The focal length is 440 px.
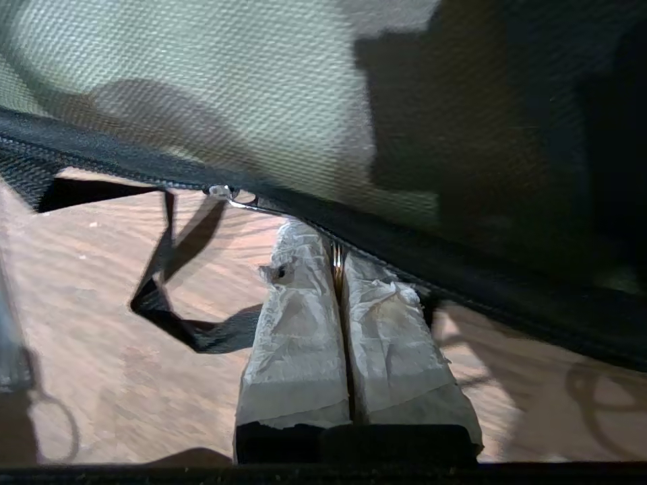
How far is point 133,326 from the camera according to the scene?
352 millimetres

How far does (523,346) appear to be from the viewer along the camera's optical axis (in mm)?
255

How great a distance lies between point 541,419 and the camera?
0.871 ft

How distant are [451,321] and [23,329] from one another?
15.86 inches

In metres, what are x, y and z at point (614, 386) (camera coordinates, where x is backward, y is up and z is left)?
(-0.246, -0.079, -0.158)

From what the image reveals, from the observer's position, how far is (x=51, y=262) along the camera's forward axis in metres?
0.36

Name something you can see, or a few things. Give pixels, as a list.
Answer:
- bag (265, 87)

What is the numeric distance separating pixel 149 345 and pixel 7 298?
0.17 m

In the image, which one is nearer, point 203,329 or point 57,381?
point 203,329

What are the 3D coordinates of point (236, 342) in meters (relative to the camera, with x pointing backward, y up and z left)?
(-0.314, -0.073, 0.064)

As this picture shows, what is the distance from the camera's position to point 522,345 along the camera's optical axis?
254mm

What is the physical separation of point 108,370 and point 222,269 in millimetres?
177

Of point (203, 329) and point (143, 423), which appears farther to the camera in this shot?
point (143, 423)

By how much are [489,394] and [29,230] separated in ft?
1.26

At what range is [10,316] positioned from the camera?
39.9cm

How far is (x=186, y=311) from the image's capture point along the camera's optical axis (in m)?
0.33

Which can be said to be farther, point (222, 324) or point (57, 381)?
point (57, 381)

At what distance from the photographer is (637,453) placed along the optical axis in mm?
253
